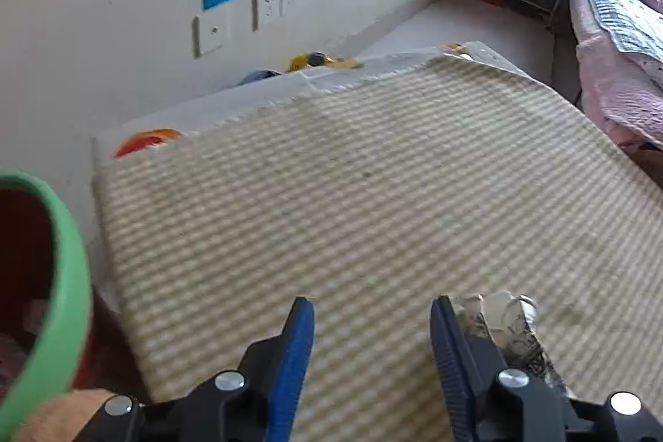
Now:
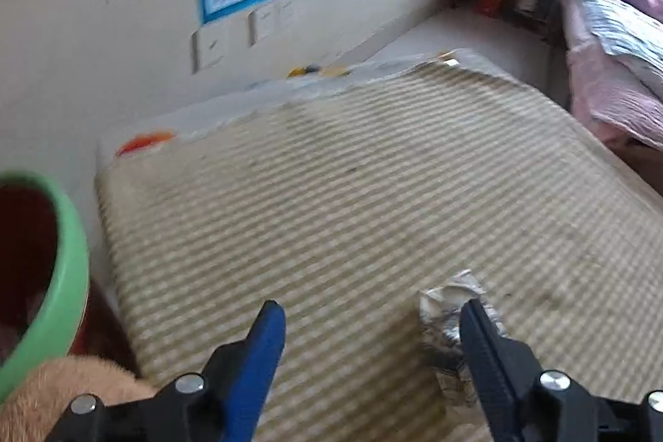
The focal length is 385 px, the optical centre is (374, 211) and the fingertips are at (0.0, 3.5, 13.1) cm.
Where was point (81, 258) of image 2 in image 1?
[81, 272]
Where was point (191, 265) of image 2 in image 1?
[201, 280]
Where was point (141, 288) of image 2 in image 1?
[148, 306]
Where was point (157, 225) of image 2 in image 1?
[162, 235]
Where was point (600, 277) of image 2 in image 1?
[618, 290]
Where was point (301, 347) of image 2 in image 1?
[323, 370]
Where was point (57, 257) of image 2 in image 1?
[55, 270]
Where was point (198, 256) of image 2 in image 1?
[208, 270]
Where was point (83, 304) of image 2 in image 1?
[86, 324]
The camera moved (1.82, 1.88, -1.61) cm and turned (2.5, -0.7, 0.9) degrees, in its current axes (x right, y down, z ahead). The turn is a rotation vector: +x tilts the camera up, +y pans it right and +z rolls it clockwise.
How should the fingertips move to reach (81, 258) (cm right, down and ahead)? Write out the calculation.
Same point in image 1: (81, 272)
Lens distortion: too large to triangulate
Estimated depth ~ 20.5 cm
Right of the camera ~ -20.0 cm
Down from the camera ~ 3.2 cm
Offset = (right, down, depth) - fingertips = (-20.0, 3.2, 20.5) - (0.0, 3.5, 13.1) = (-20.0, -0.3, 7.4) cm
Would closing now pinch that exact spot? no
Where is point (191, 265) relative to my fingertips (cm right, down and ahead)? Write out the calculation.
Same point in image 1: (201, 280)
Lens distortion: large, but it mostly cancels out here
With the camera's turn undone = (201, 280) rotated by (-2.5, 0.7, -0.9) degrees = (206, 300)
Shift in y = 300 - 265 = 35 px
Pixels from centre = 300 - 211 = 89 px
Depth = (focal length * move down - pixels from centre * move ahead) / shift = (385 * 1.88 - 89 * (-1.61)) / 35 = (723.8 - (-143.29)) / 35 = 867.09 / 35 = 24.8 cm
Right of the camera ~ -12.9 cm
Down from the camera ~ 3.9 cm
Offset = (right, down, depth) - fingertips = (-12.9, 3.9, 24.8) - (0.0, 3.5, 13.1) = (-12.9, 0.4, 11.7) cm
Would closing now pinch that exact spot? no
